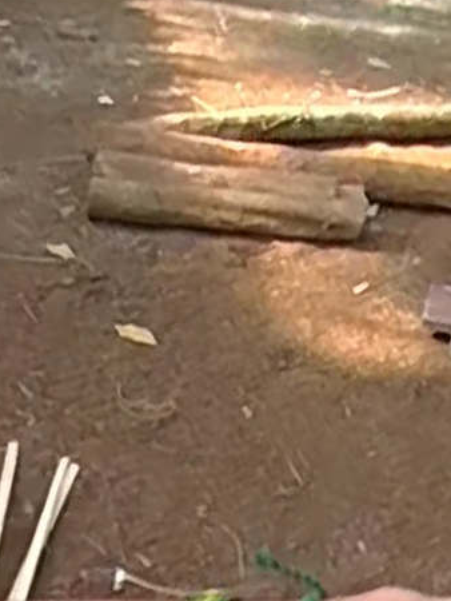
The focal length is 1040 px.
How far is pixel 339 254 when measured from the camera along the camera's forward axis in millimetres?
1818

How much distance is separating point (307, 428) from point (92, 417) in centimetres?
28.4

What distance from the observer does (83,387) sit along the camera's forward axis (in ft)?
4.655

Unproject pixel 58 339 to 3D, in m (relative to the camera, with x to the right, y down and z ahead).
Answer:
(-0.239, 0.056, 1.499)

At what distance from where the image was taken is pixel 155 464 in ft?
4.295

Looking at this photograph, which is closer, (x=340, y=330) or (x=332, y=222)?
(x=340, y=330)

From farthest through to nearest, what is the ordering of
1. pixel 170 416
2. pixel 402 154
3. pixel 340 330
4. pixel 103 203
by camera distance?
pixel 402 154 → pixel 103 203 → pixel 340 330 → pixel 170 416

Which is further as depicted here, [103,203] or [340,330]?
[103,203]

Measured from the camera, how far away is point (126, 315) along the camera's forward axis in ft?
5.208

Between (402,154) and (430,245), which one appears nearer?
(430,245)

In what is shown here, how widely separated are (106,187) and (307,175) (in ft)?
1.229

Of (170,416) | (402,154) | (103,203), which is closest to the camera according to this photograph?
(170,416)

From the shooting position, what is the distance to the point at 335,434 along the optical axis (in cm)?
138.4

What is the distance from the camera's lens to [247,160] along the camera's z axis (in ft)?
6.352

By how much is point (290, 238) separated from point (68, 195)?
430 mm

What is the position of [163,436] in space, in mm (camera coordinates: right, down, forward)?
(-80, 175, 1346)

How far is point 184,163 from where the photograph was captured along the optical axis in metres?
1.891

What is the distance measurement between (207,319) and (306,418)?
26.6cm

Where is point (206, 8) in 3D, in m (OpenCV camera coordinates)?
(-0.051, -0.788, 2.844)

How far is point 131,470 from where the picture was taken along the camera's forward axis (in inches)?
51.09

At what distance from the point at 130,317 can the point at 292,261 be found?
0.355 meters

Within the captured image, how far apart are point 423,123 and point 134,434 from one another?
118.7 cm

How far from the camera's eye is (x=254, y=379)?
4.797ft
